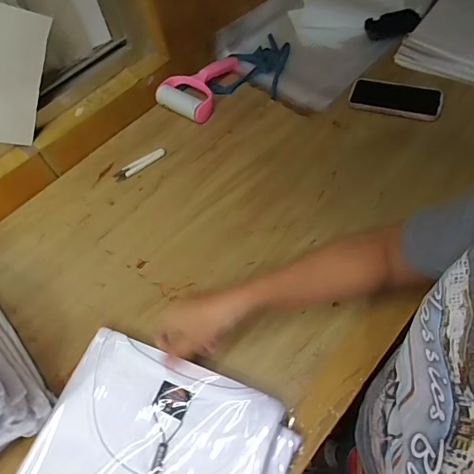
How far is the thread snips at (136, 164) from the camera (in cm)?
66.9
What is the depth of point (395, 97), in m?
0.678
